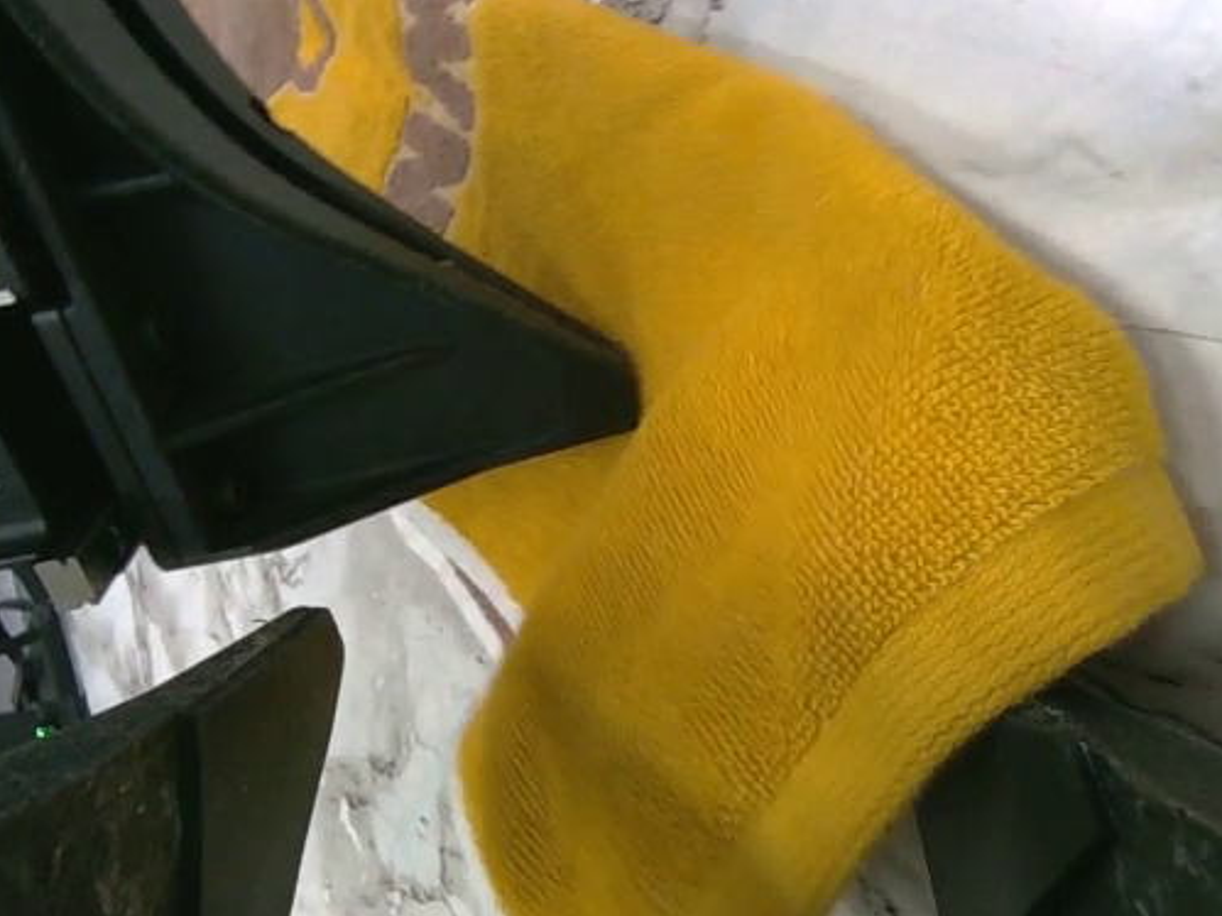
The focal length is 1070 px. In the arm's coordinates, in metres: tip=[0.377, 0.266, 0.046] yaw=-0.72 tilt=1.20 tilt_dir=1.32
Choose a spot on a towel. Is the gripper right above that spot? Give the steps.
Towel: pixel (806, 571)
Spot straight below the gripper: (690, 624)
Offset right in the picture ≈ 0.023 m
Offset up in the picture ≈ 0.007 m
Picture right, in the arm's axes = (cos(yaw), sin(yaw)) = (cos(-0.72), sin(-0.72)) = (0.752, -0.659)
Picture up, in the arm's axes = (-sin(yaw), cos(yaw)) = (0.659, 0.752)
Move = offset right * picture right + offset up * picture up = 0.023 * (0.752, -0.659) + 0.007 * (0.659, 0.752) = (0.022, -0.010) m
New position = tip + move = (0.377, 0.266) + (0.022, -0.010) = (0.399, 0.256) m
Distance to move = sqrt(0.022^2 + (-0.010)^2) = 0.024 m
Lined up (within 0.02 m)? 0.024 >= 0.02, so no
